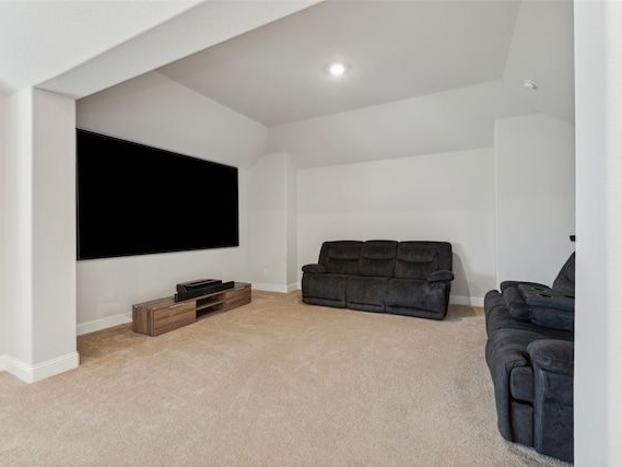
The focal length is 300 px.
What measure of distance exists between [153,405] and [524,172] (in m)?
4.34

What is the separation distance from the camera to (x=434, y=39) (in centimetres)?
252

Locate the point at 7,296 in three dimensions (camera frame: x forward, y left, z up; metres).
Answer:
(2.48, 2.46, -0.52)

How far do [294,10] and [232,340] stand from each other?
277cm

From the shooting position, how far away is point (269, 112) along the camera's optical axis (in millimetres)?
4224

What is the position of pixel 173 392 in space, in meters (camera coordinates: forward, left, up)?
(2.09, 0.95, -1.10)

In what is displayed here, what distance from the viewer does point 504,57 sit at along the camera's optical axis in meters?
2.78

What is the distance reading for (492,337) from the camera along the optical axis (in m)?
2.07

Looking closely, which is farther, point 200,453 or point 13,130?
point 13,130

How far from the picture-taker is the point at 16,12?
1703 millimetres

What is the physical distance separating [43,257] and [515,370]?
3246 mm

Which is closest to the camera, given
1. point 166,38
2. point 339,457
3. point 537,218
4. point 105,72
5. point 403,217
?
point 339,457

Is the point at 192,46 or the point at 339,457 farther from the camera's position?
the point at 192,46

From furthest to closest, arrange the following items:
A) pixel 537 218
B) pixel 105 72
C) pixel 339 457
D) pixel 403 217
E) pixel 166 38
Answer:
pixel 403 217
pixel 537 218
pixel 105 72
pixel 166 38
pixel 339 457

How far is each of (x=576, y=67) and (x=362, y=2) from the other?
183 cm

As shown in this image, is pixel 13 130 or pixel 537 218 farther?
pixel 537 218

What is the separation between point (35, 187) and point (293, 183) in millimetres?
3702

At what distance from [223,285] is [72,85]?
2677 mm

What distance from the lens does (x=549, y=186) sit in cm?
342

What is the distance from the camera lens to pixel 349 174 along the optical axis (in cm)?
519

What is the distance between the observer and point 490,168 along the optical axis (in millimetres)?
4218

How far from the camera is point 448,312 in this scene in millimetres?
3946

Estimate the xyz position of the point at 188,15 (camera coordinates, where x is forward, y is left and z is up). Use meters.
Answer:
(1.54, 0.62, 1.11)
